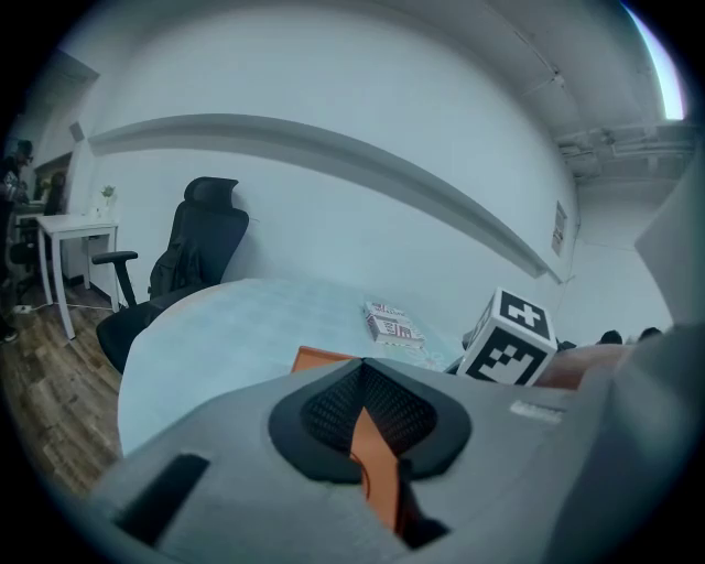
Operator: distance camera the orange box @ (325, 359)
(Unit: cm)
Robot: 24.4 centimetres
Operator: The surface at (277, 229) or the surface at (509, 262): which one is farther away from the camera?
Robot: The surface at (509, 262)
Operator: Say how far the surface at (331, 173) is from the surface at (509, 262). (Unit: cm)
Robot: 160.3 centimetres
